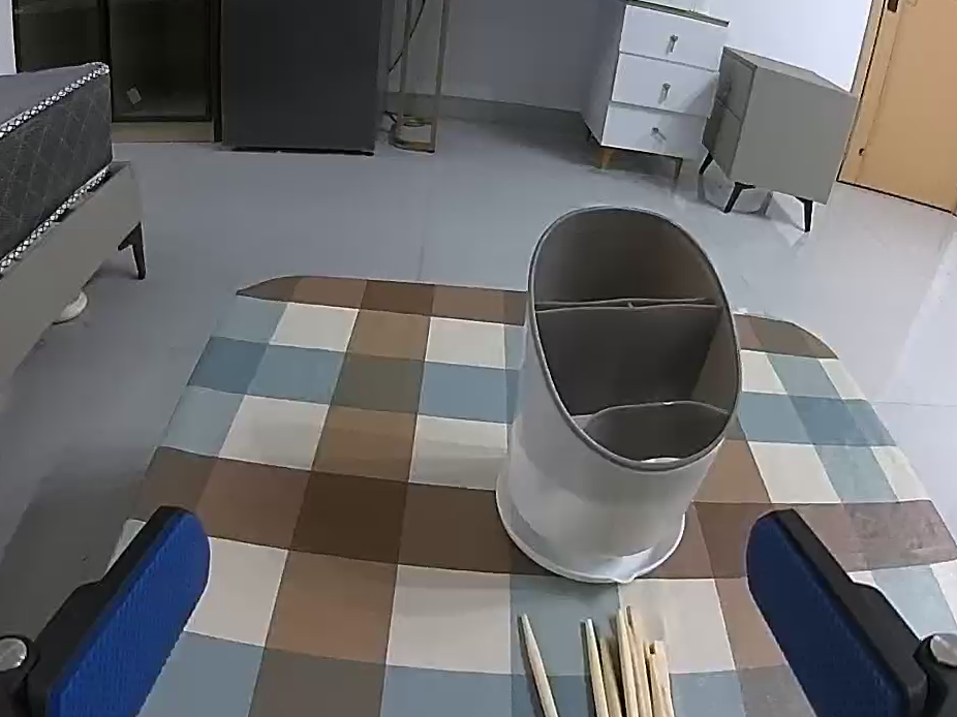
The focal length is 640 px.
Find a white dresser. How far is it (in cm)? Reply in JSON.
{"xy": [657, 71], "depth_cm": 177.1}
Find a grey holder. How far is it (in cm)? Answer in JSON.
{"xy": [599, 454], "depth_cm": 27.7}
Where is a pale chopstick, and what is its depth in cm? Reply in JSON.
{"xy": [530, 649], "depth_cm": 29.9}
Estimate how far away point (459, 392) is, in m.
0.466
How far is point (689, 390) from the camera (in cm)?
33.4
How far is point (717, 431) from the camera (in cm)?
29.4
